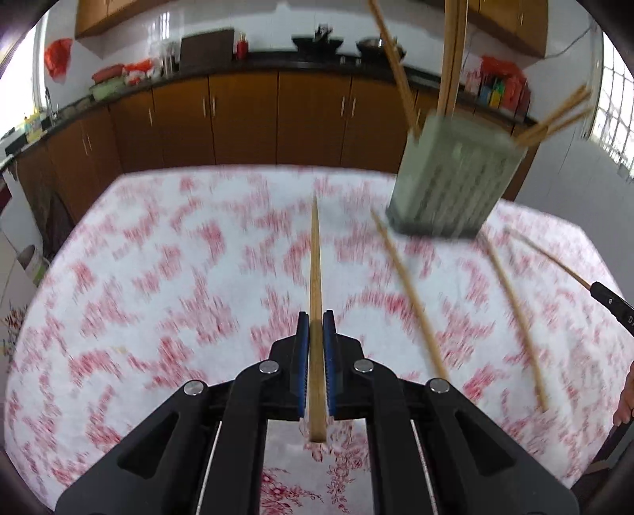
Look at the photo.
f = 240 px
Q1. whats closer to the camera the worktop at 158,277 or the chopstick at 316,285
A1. the chopstick

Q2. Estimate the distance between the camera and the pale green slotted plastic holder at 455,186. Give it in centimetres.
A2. around 21.6cm

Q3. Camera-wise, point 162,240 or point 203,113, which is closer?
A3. point 162,240

